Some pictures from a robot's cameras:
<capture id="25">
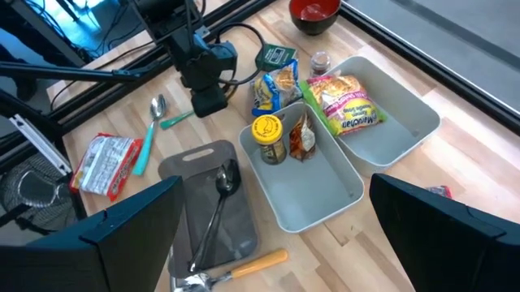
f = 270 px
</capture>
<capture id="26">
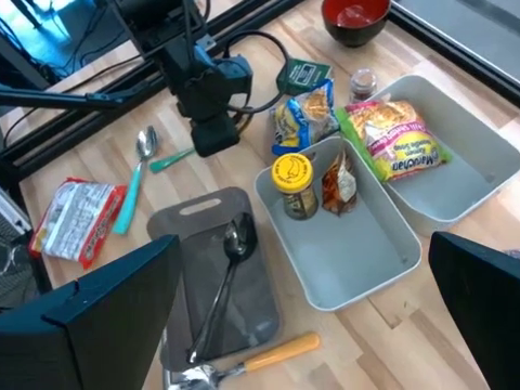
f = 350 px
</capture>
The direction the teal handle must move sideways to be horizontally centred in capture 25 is right.
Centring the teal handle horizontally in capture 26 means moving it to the right.
